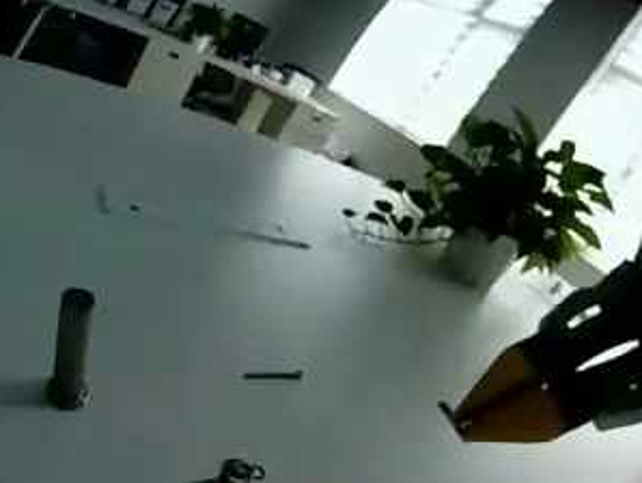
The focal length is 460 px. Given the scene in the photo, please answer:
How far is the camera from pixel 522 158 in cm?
84.8

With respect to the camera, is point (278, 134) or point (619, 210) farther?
point (278, 134)

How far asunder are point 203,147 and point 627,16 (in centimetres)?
288.2

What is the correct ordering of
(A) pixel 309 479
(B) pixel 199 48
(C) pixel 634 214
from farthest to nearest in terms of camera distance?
1. (B) pixel 199 48
2. (C) pixel 634 214
3. (A) pixel 309 479

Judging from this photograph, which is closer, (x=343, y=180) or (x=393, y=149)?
(x=343, y=180)

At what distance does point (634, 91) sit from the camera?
7.166ft

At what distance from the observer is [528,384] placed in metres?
0.194

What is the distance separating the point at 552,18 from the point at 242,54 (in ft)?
7.931

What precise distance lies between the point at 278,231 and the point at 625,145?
95.49 inches

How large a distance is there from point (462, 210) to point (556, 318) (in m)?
0.645

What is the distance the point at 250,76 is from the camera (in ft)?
10.749

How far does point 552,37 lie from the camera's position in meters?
2.642

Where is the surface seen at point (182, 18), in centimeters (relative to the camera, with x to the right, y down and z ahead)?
(-177.0, -249.0, 460.3)

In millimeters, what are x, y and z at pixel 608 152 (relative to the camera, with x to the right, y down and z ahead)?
(1627, -589, 2255)

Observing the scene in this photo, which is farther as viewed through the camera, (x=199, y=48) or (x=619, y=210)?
(x=199, y=48)

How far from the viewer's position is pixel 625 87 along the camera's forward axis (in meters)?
2.229

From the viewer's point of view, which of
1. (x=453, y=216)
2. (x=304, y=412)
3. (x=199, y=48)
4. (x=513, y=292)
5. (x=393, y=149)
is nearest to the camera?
(x=304, y=412)

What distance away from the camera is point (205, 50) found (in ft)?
10.506

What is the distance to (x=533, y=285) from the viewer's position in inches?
49.99

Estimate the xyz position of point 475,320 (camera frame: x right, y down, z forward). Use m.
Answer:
(0.247, 0.126, 0.693)

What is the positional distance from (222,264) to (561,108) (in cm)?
269.6

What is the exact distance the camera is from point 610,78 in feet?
7.590

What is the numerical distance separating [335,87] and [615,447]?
4.285m
